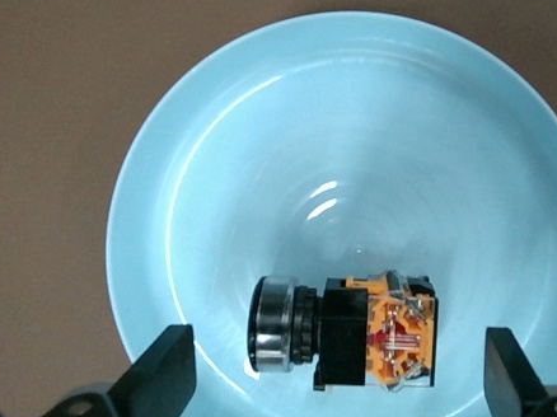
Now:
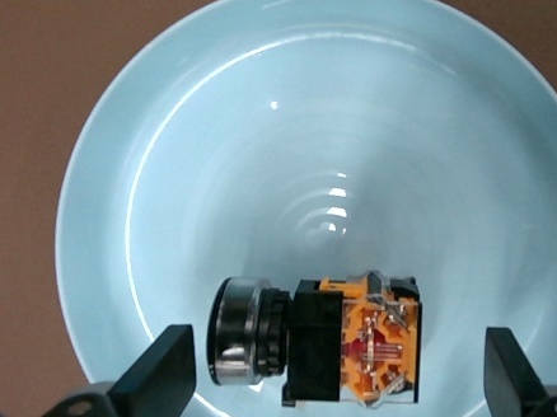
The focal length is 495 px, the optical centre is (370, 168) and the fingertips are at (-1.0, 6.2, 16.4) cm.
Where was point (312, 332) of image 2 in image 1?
[340, 324]
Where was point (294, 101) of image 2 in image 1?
[315, 119]
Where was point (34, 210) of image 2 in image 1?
[80, 216]
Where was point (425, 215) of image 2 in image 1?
[435, 217]
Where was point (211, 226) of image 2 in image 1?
[244, 230]
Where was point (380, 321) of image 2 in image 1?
[401, 314]
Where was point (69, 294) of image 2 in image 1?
[117, 292]
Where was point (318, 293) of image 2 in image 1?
[345, 289]
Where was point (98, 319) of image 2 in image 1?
[142, 314]
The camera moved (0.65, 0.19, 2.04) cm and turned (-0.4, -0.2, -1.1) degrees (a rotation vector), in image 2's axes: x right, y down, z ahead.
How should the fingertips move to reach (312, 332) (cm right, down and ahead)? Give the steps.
In image 1: (340, 324)
Lens distortion: small
Without the rotation = (340, 324) rotated by (0.4, 0.2, 1.1) degrees = (339, 320)
Parallax in x = 339 - 312 = 27 px
Pixels from centre = 339 - 370 = -31 px
Depth = (focal length * move right - pixels from centre * move ahead) / parallax = (495 * 0.65 - (-31) * 2.04) / 27 = (321.75 - (-63.24)) / 27 = 384.99 / 27 = 14.3 cm
Right of the camera = (x - centre x) * depth / focal length = (312 - 370) * 14.3 / 495 = -1.7 cm
Down from the camera = (y - centre y) * depth / focal length = (332 - 168) * 14.3 / 495 = 4.7 cm
Offset = (right, down, depth) - fingertips = (-1.7, 4.7, 14.3) - (-1.0, 6.2, 16.4) = (-0.7, -1.5, -2.1) cm
Would closing now pinch that exact spot? maybe
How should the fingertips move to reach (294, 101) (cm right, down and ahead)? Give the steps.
In image 1: (315, 119)
Lens distortion: small
Without the rotation = (315, 119) rotated by (0.4, 0.2, 1.1) degrees = (318, 114)
Parallax in x = 318 - 294 = 24 px
Pixels from centre = 318 - 370 = -52 px
Depth = (focal length * move right - pixels from centre * move ahead) / parallax = (495 * 0.65 - (-52) * 2.04) / 24 = (321.75 - (-106.08)) / 24 = 427.83 / 24 = 17.8 cm
Right of the camera = (x - centre x) * depth / focal length = (294 - 370) * 17.8 / 495 = -2.7 cm
Down from the camera = (y - centre y) * depth / focal length = (101 - 168) * 17.8 / 495 = -2.4 cm
Offset = (right, down, depth) - fingertips = (-2.7, -2.4, 17.8) - (-1.0, 6.2, 16.4) = (-1.7, -8.6, 1.4) cm
Would closing now pinch that exact spot? no
